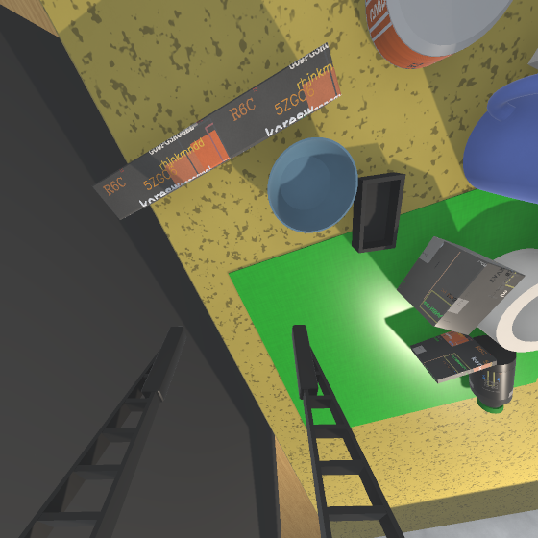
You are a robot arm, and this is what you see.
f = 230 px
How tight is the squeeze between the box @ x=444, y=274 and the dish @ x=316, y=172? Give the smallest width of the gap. Approximately 0.113 m.
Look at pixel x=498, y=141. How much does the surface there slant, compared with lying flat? Approximately 88 degrees.
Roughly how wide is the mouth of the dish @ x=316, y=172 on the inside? Approximately 0.069 m.
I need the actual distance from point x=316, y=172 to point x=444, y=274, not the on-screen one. Approximately 0.154 m.
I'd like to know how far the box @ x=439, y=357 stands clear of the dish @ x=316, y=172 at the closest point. Approximately 0.230 m.
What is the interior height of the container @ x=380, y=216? Approximately 0.015 m.
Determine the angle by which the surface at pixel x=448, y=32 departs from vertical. Approximately 90 degrees.
